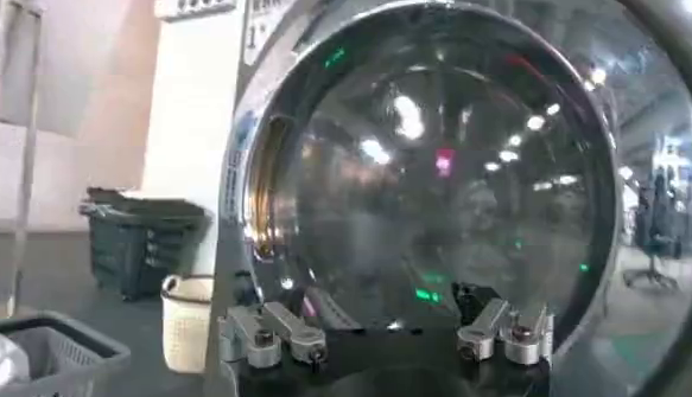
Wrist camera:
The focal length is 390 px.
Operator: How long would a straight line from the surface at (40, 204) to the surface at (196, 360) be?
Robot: It comes to 244 centimeters.
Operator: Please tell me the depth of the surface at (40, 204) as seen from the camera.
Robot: Close to 279 centimeters.
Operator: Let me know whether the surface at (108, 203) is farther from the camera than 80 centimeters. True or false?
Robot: True.
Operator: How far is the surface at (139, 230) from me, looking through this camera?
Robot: I'd say 155 centimeters.
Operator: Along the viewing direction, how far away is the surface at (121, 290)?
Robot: Close to 161 centimeters.
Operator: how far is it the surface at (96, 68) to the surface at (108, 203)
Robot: Roughly 53 centimeters.
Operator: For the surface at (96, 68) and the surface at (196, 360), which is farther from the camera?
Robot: The surface at (96, 68) sits farther back.
